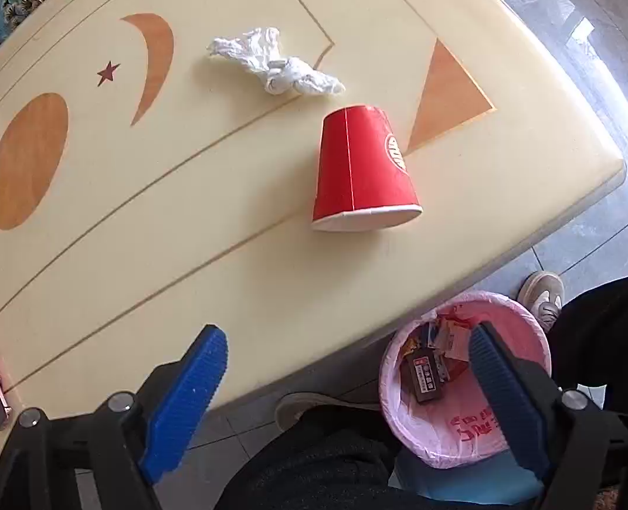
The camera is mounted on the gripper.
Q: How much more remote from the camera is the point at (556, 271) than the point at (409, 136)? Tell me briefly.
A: Estimated 0.389 m.
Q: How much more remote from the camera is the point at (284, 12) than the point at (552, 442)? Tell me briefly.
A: Estimated 0.270 m.
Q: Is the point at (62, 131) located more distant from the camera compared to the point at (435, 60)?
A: yes
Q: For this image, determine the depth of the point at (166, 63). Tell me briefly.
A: I'd estimate 0.346 m.
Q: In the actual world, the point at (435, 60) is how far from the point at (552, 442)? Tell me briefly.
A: Estimated: 0.342 m.
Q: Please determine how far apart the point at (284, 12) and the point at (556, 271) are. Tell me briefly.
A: Roughly 0.753 m in a straight line.
